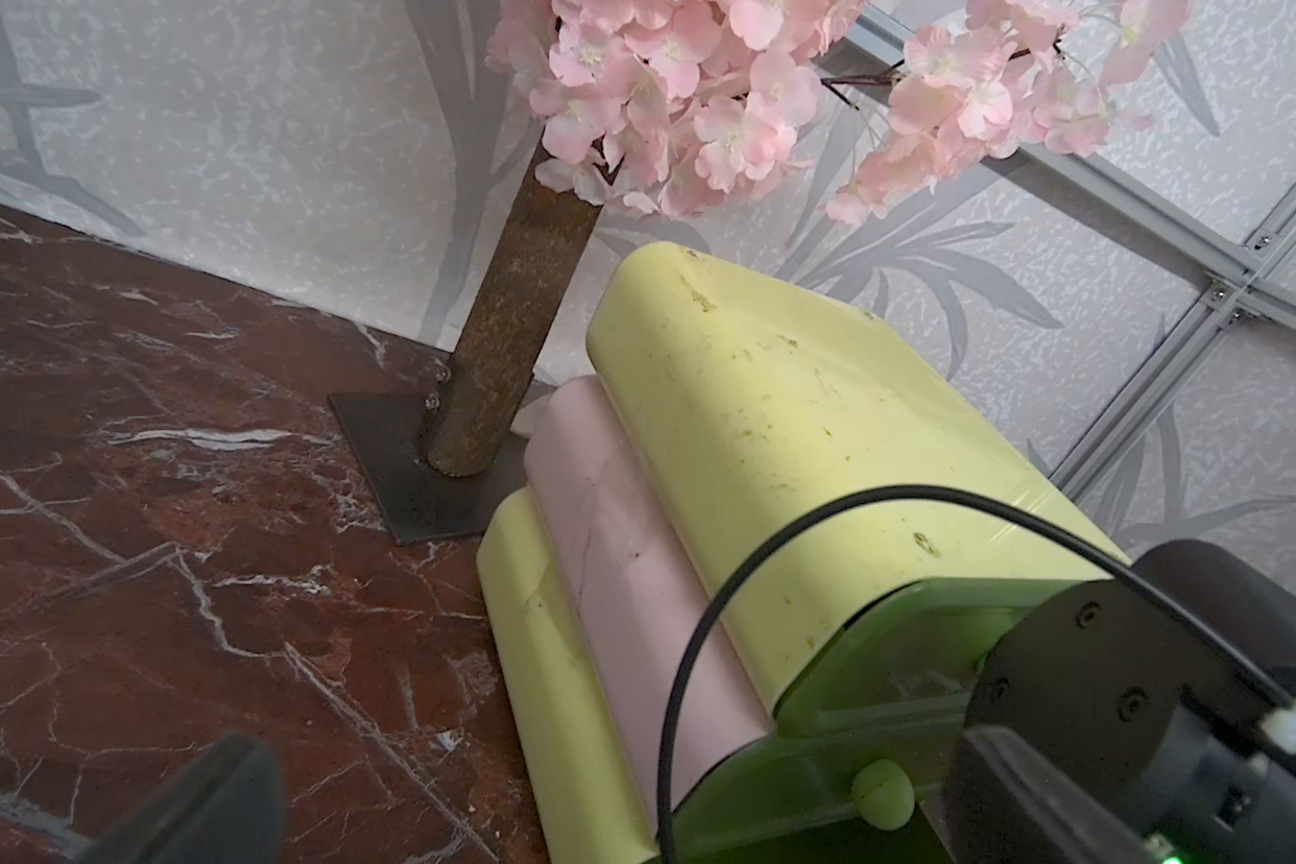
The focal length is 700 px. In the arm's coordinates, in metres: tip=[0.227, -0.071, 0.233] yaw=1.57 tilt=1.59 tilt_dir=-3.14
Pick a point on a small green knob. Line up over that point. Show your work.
Small green knob: pixel (883, 794)
Spot straight below the gripper: below the image
Gap right in the image ≈ 0.174 m
Gap up in the image ≈ 0.118 m
Image right, in the arm's axes = (cos(yaw), sin(yaw)) = (cos(1.57), sin(1.57)) = (0.001, 1.000)
Image up, in the arm's axes = (-sin(yaw), cos(yaw)) = (-1.000, 0.001)
Move = gap right × image right + gap up × image up = 0.174 × (0.001, 1.000) + 0.118 × (-1.000, 0.001) = (-0.118, 0.174) m
New position = tip + move = (0.227, -0.071) + (-0.118, 0.174) = (0.109, 0.103) m
Distance to move = √((-0.118)² + 0.174²) = 0.210 m
Lined up before moving (within 0.02 m)? 0.210 ≥ 0.02, so no
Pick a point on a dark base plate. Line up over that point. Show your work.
Dark base plate: pixel (431, 507)
Spot straight below the gripper: below the image
Gap right in the image ≈ -0.025 m
Gap up in the image ≈ 0.317 m
Image right, in the arm's axes = (cos(yaw), sin(yaw)) = (cos(1.57), sin(1.57)) = (0.001, 1.000)
Image up, in the arm's axes = (-sin(yaw), cos(yaw)) = (-1.000, 0.001)
Move = gap right × image right + gap up × image up = -0.025 × (0.001, 1.000) + 0.317 × (-1.000, 0.001) = (-0.317, -0.025) m
New position = tip + move = (0.227, -0.071) + (-0.317, -0.025) = (-0.090, -0.096) m
Distance to move = √((-0.317)² + (-0.025)²) = 0.318 m
Lined up before moving (within 0.02 m)? 0.318 ≥ 0.02, so no
